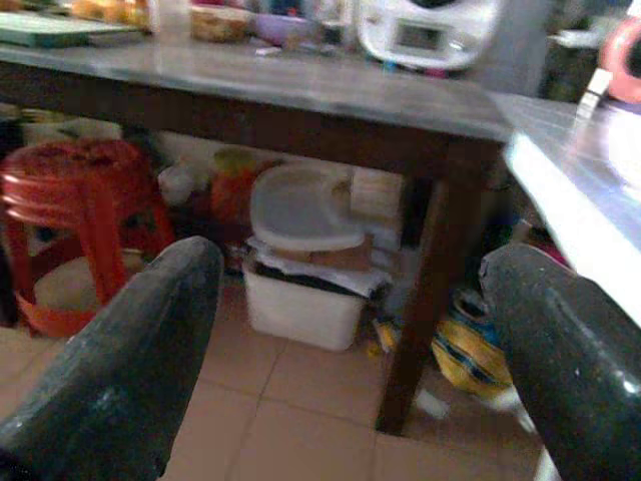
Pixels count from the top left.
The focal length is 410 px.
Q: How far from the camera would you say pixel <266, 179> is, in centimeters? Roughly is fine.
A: roughly 118 cm
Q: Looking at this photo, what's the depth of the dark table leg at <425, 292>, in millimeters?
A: roughly 664 mm
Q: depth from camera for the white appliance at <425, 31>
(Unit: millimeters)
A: roughly 816 mm
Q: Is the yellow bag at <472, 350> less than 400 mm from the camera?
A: no
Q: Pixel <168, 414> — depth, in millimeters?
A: roughly 69 mm
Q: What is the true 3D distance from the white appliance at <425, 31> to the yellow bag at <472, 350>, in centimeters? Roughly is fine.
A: roughly 67 cm
